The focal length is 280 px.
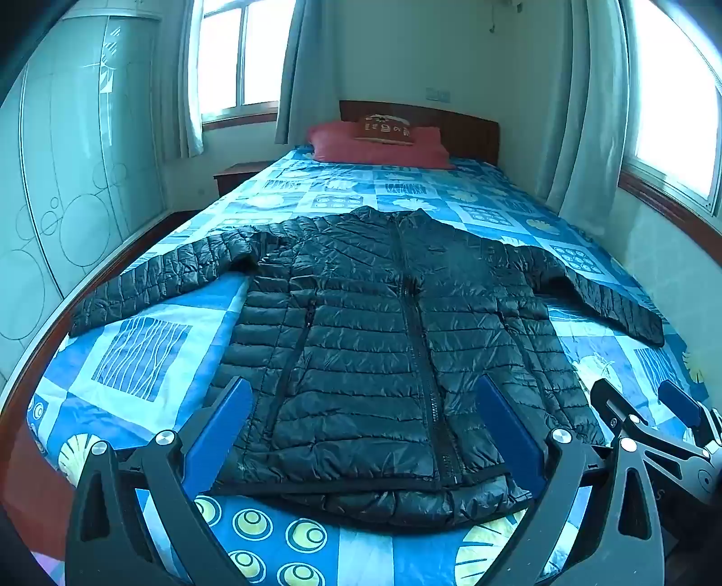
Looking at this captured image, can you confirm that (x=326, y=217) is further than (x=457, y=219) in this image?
No

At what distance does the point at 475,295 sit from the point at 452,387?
0.643ft

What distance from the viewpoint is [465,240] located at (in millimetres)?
630

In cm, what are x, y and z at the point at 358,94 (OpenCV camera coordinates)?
(-4.2, -142.0, 150.0)

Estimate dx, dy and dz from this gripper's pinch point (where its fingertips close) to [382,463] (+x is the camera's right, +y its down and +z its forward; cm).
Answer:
(1.5, 10.0, 7.1)

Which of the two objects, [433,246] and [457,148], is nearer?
[433,246]

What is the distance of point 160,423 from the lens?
23.2 cm

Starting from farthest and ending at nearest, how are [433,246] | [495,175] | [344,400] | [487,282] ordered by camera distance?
[495,175], [433,246], [487,282], [344,400]

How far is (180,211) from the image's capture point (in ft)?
6.797

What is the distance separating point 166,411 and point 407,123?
1.798 meters

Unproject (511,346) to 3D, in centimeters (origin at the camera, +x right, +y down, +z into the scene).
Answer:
(21.1, 6.4, 35.3)

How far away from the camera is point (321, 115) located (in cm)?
153.4

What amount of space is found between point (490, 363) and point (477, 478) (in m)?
0.169

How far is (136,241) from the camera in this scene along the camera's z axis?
5.464ft

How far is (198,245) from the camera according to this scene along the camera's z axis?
1.712ft

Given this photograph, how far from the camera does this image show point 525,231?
75.0 cm

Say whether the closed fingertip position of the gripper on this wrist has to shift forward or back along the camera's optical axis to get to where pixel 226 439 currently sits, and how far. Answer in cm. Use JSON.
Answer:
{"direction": "back", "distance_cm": 4.8}

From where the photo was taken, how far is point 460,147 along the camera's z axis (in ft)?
5.296

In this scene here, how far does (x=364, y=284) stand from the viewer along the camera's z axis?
16.98 inches

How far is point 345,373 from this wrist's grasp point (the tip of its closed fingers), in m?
0.182

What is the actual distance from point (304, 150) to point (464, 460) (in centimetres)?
179.9

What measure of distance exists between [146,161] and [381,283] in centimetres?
251.8

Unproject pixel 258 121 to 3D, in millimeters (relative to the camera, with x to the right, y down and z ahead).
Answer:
(-785, -1342, 1617)

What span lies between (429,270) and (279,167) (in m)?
1.116

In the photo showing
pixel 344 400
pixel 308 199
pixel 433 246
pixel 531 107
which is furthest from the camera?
pixel 531 107

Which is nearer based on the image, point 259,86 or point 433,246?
point 433,246

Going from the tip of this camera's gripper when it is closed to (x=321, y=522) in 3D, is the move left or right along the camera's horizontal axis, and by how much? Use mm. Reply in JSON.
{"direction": "left", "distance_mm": 38}
